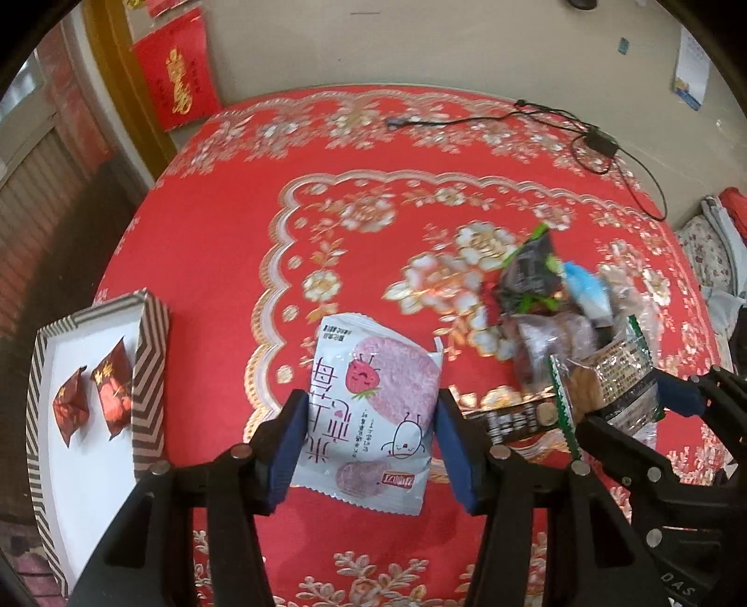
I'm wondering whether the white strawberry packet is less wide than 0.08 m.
yes
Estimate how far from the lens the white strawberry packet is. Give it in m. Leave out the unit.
0.105
